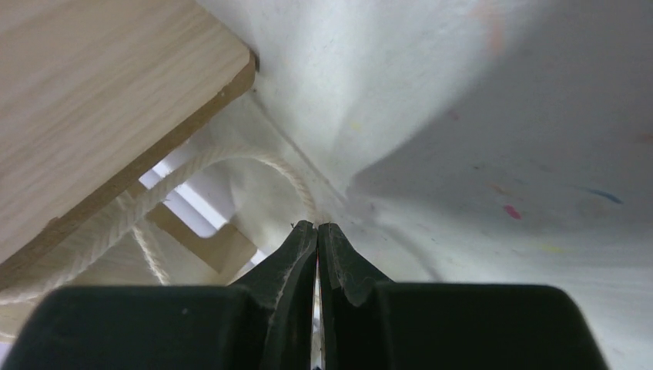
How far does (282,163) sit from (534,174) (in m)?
0.107

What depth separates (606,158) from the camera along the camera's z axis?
6.8cm

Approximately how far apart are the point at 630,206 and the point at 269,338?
8.1cm

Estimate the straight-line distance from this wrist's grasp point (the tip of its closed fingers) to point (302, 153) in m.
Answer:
0.041

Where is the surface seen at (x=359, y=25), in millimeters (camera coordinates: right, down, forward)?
(9, -41, 87)

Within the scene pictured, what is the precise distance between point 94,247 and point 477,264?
0.149 m

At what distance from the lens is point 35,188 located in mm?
99

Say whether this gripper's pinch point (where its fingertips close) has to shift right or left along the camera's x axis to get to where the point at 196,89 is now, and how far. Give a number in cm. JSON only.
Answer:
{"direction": "left", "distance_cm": 4.3}

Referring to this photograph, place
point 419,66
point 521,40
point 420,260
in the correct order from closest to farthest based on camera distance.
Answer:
point 521,40
point 419,66
point 420,260

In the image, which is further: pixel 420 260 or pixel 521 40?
pixel 420 260

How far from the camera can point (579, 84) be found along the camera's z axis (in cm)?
6.2

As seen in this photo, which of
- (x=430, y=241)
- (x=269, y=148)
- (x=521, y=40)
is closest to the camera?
(x=521, y=40)

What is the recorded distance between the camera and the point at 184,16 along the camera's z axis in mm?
127

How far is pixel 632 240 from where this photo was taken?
7.8cm

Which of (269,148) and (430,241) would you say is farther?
(269,148)

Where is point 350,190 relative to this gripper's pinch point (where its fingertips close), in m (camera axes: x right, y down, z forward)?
(0.016, -0.015, 0.014)

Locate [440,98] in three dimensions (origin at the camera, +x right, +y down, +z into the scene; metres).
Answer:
(0.030, -0.022, 0.086)

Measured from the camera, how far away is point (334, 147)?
5.64 inches

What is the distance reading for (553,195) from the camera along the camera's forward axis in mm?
84

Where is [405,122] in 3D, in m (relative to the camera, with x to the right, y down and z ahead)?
(0.025, -0.019, 0.102)

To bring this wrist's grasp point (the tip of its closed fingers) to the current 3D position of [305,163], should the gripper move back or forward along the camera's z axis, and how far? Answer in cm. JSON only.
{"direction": "forward", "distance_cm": 2.7}

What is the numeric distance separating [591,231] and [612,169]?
2.3cm

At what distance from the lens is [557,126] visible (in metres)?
0.070

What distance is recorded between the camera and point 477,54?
0.071 meters

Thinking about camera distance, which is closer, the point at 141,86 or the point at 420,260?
the point at 141,86

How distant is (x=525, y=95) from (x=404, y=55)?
0.030 metres

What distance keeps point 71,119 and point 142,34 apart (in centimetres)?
4.0
